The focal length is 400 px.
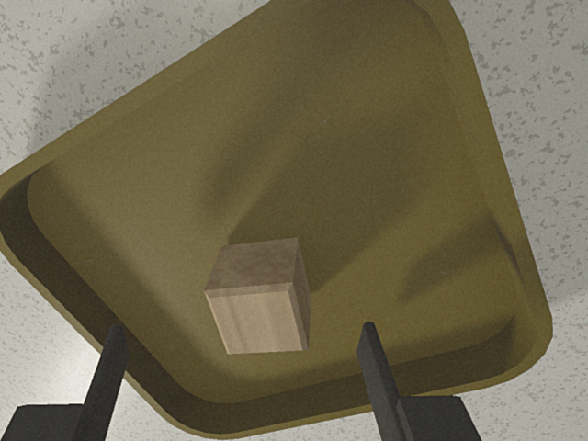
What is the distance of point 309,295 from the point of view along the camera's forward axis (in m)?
0.112

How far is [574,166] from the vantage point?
0.315 feet

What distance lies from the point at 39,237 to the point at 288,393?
0.094m

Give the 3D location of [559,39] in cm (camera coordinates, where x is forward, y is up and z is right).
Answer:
(8.3, 3.6, 5.2)

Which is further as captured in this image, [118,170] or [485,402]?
[485,402]

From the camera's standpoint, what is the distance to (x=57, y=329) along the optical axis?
0.138m

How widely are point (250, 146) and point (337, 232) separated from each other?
1.26 inches

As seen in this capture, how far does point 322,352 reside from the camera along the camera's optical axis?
128 millimetres

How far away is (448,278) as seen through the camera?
11.0 centimetres

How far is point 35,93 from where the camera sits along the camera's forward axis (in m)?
0.095

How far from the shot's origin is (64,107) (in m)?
0.096

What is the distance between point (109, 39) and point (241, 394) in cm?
11.9

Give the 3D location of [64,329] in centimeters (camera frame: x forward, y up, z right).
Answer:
(13.7, -3.9, -8.2)

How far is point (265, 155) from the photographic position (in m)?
0.096
